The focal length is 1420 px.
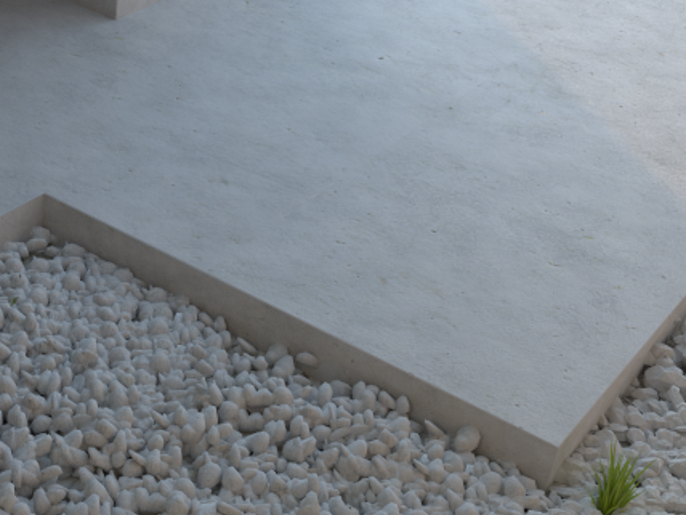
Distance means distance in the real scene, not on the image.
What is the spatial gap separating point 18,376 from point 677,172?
1711 millimetres

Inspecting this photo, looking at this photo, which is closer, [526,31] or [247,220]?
[247,220]

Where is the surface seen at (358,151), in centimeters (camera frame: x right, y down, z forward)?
(3, -24, 330)

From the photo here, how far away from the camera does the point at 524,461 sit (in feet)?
8.36

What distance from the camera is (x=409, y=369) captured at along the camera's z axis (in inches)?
103

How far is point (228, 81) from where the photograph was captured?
3.50 metres

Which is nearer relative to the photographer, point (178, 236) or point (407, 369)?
point (407, 369)

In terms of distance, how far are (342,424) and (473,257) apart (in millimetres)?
597

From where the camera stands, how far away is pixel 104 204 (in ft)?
9.65

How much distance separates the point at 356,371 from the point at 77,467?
0.58 metres

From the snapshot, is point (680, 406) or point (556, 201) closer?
point (680, 406)

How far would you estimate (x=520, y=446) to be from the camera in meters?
2.54

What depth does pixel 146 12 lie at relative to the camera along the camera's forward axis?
3771 millimetres

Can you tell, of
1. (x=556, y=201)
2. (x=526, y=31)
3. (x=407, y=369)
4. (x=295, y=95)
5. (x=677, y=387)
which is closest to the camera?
(x=407, y=369)

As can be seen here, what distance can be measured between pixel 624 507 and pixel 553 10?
2033 millimetres

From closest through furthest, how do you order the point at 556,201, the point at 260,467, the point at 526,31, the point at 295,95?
the point at 260,467 → the point at 556,201 → the point at 295,95 → the point at 526,31

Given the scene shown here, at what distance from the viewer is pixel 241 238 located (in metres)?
2.91

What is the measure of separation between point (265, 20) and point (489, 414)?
1.65m

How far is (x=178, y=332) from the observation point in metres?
2.74

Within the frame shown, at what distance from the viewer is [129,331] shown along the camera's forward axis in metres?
2.72

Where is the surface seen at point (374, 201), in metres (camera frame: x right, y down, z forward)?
(0.07, -0.12, 3.12)

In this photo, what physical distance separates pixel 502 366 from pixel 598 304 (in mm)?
337

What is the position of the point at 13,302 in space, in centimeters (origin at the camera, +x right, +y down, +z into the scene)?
(-65, 9, 275)
